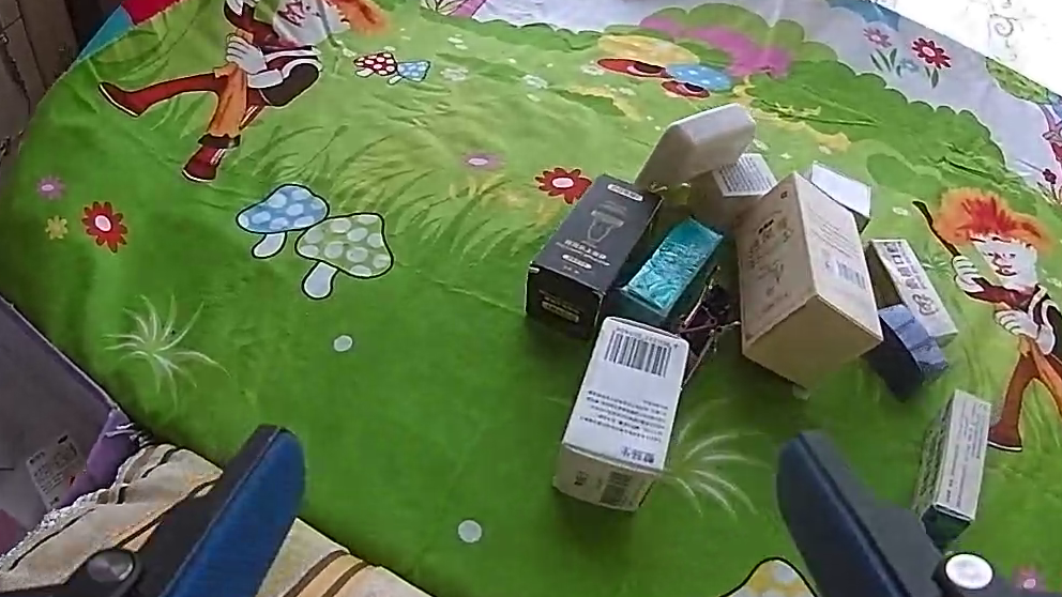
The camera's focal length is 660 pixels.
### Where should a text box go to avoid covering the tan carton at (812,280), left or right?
left

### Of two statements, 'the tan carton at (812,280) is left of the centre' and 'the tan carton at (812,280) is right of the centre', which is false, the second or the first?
the first

